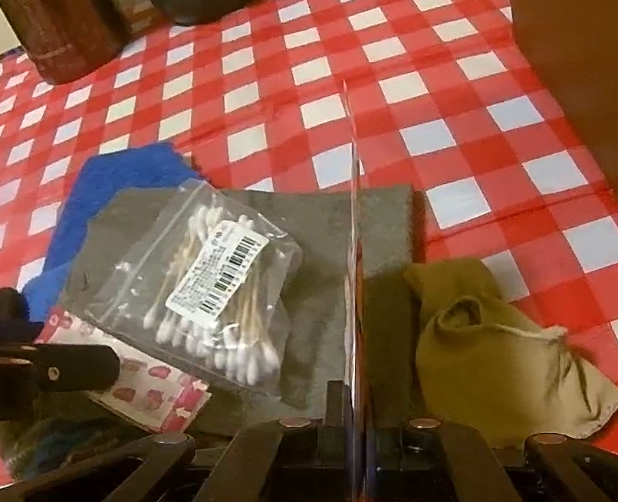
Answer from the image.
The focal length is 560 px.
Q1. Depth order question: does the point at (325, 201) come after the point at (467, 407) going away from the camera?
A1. yes

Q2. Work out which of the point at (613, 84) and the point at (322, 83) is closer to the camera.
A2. the point at (613, 84)

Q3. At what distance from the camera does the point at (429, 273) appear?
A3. 24.4 cm

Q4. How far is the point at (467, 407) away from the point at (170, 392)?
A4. 11.8 cm

